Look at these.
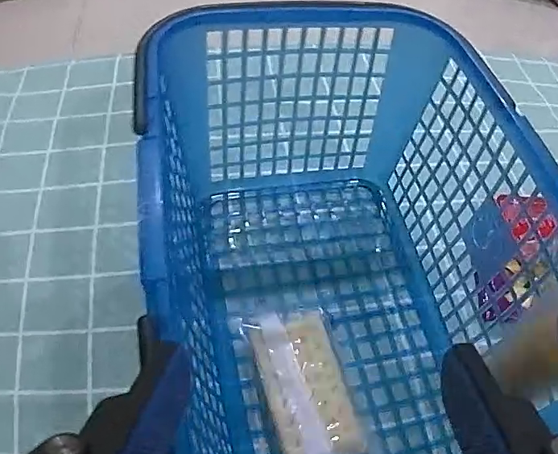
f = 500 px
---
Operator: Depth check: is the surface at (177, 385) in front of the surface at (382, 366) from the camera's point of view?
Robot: Yes.
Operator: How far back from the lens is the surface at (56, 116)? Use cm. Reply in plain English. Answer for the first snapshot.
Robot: The photo places the surface at (56, 116) at a depth of 36.6 centimeters.
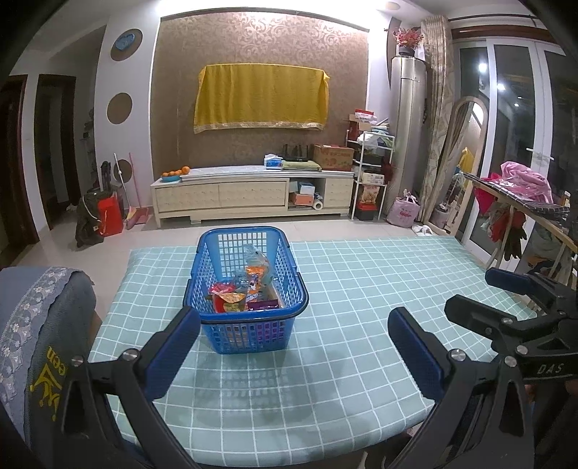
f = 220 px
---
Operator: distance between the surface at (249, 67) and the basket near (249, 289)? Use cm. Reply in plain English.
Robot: A string stretched from the surface at (249, 67) to the basket near (249, 289) would measure 188.7 centimeters.
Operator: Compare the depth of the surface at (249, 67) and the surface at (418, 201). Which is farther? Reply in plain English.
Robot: Between the surface at (249, 67) and the surface at (418, 201), the object deeper in the scene is the surface at (418, 201).
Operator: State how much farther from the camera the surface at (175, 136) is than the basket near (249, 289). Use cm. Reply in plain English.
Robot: The camera's distance to the surface at (175, 136) is greater than its distance to the basket near (249, 289) by 123.6 centimeters.
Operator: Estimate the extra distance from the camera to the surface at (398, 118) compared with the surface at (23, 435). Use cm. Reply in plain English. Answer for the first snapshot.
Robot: The depth offset of the surface at (398, 118) relative to the surface at (23, 435) is 7.3 centimeters.
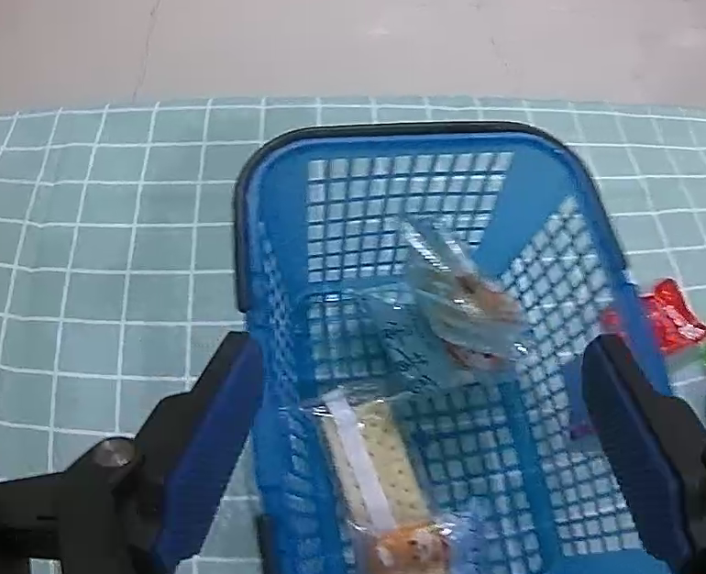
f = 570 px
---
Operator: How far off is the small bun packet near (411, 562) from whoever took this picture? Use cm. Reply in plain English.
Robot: Looking through the camera, the small bun packet near (411, 562) is about 26.0 centimeters away.
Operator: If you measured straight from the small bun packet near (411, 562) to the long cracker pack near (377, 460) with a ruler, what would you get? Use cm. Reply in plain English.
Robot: The long cracker pack near (377, 460) lies at a distance from the small bun packet near (411, 562) of about 6.2 centimeters.
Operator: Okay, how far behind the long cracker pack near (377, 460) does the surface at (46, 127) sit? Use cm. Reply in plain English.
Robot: From the viewpoint, the surface at (46, 127) is farther than the long cracker pack near (377, 460) by approximately 9.8 centimeters.
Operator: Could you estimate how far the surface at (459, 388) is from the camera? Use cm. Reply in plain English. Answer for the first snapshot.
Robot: The surface at (459, 388) is at a depth of 9.7 centimeters.
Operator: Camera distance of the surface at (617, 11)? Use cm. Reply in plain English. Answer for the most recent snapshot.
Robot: From where the picture was taken, the surface at (617, 11) is about 126.9 centimeters away.
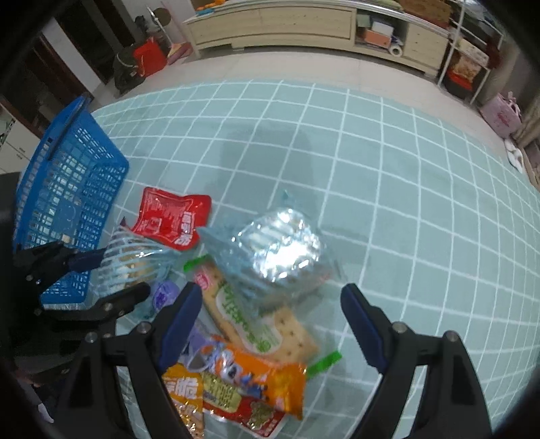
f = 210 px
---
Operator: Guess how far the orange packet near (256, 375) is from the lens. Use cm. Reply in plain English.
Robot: The range from the camera to the orange packet near (256, 375) is 9.2 centimeters.
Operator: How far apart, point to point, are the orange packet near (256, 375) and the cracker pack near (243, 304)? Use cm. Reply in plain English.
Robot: Measured in 3D, the distance from the orange packet near (256, 375) to the cracker pack near (243, 304) is 5.7 centimeters.
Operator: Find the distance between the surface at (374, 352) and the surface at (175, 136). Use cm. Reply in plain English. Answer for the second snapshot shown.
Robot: Straight-line distance, the surface at (374, 352) to the surface at (175, 136): 212.2 centimeters.
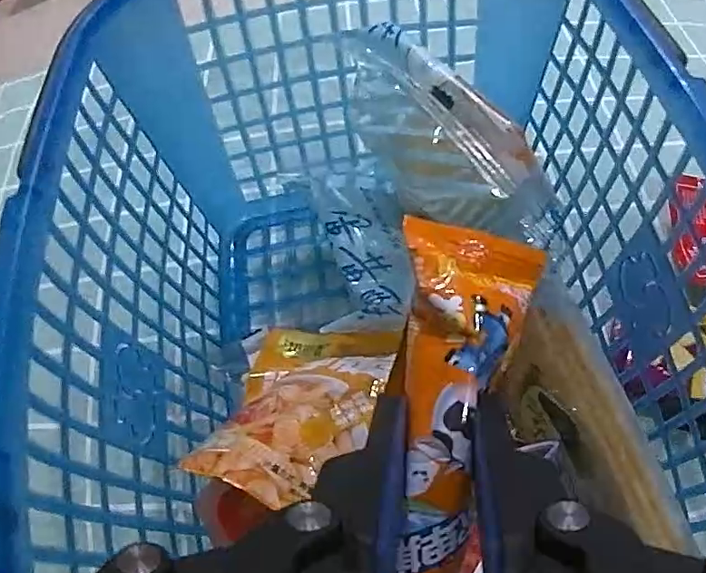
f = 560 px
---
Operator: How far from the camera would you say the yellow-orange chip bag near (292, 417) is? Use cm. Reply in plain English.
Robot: From the viewpoint of this photo, the yellow-orange chip bag near (292, 417) is 15.7 centimeters away.
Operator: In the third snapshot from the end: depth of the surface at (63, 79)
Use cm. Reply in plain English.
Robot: The distance between the camera and the surface at (63, 79) comes out to 101.7 centimeters.
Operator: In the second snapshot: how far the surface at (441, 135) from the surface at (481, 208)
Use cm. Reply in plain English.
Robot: Going straight from the surface at (441, 135) to the surface at (481, 208) covers 130.5 centimeters.
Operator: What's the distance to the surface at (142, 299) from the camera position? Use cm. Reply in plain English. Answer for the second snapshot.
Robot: The surface at (142, 299) is at a depth of 42.1 centimeters.
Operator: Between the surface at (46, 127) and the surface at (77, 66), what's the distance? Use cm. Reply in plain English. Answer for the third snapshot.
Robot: The segment joining the surface at (46, 127) and the surface at (77, 66) has a length of 79.4 centimeters.
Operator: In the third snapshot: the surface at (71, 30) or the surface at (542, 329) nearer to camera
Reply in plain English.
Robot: Of the surface at (71, 30) and the surface at (542, 329), the camera is closer to the surface at (542, 329).
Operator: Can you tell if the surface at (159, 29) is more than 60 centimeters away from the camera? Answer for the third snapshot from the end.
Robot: Yes.
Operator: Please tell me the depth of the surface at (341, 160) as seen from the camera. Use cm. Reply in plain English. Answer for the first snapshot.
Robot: The distance between the lens and the surface at (341, 160) is 33.1 centimeters.
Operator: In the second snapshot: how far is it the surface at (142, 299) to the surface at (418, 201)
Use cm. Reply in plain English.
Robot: The 3D distance between the surface at (142, 299) and the surface at (418, 201) comes to 231.2 centimeters.
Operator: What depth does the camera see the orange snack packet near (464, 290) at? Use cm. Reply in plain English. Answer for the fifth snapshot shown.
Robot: In camera coordinates, the orange snack packet near (464, 290) has a depth of 13.5 centimeters.
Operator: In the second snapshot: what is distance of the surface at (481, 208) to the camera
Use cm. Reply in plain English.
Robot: From the lens, the surface at (481, 208) is about 78.2 centimeters away.
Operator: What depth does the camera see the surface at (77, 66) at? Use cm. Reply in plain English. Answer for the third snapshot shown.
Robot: The surface at (77, 66) has a depth from the camera of 103.5 centimeters.
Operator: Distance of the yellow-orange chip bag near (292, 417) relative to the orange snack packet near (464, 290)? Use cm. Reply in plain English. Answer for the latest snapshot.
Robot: From the orange snack packet near (464, 290) to the yellow-orange chip bag near (292, 417) it is 6.2 centimeters.
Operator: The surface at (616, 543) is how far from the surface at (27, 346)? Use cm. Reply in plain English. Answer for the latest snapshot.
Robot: The surface at (27, 346) and the surface at (616, 543) sit about 12.1 centimeters from each other.
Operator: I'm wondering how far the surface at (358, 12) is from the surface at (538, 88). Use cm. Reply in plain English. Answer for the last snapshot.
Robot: The actual distance between the surface at (538, 88) and the surface at (358, 12) is close to 7.8 centimeters.
